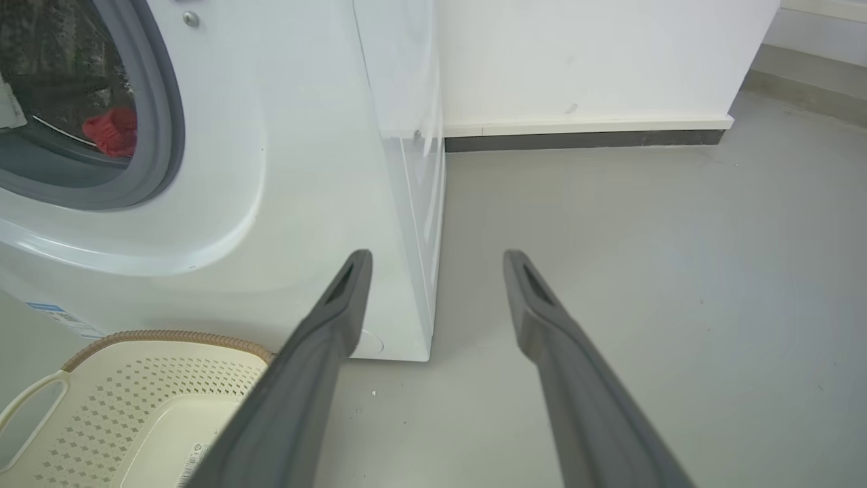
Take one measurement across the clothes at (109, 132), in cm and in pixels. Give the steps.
Physical size ≈ 5.0 cm
Edges: (109, 108), (109, 156)
Size in pixels = 156 − 108 = 48 px
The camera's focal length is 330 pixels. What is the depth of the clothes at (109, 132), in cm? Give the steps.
Depth = focal length × physical size / size in pixels = 330 × 5.0 / 48 = 34.4 cm
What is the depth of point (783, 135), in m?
0.815
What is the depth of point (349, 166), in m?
0.234
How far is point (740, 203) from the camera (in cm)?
66.7
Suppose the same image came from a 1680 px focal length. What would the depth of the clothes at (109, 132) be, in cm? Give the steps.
Depth = focal length × physical size / size in pixels = 1680 × 5.0 / 48 = 175.0 cm
